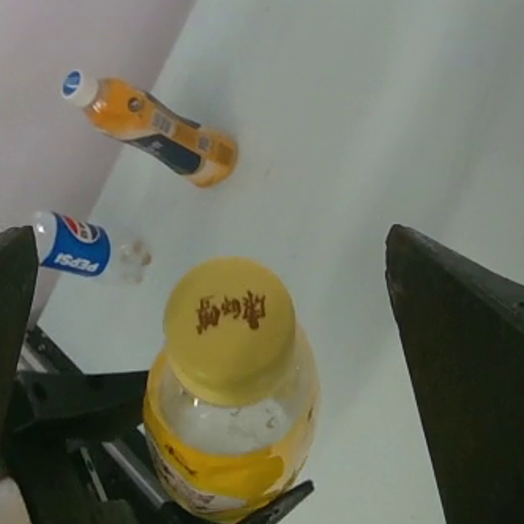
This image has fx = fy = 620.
Query: Which of the tall yellow bottle at pixel [232, 381] or the white cap at pixel [78, 89] could the wrist camera touch with a longer straight move?
Result: The white cap.
Query: Taking image rows numbered from the top, is the row of the white cap at pixel [78, 89] minus the row of the tall yellow bottle at pixel [232, 381] positive or negative?
Result: Negative.
Query: Which half of the picture would contain the white cap at pixel [78, 89], left or right, after a flip that keeps the left and right edges where they are?
Result: Left.
Query: Splitting the image down the middle and listing items per half, on which half's list, left or right, does the white cap at pixel [78, 89] not appear?
Result: Right.
